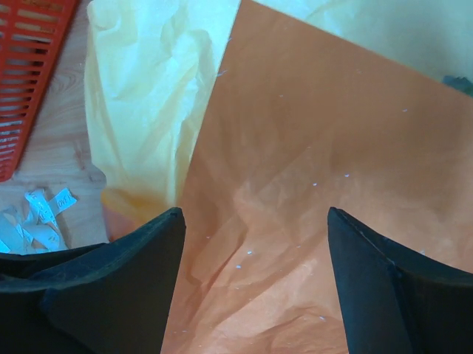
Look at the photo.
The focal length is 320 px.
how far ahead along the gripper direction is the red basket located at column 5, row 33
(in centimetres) Around 22.9 centimetres forward.
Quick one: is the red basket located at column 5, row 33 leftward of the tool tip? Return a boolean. true
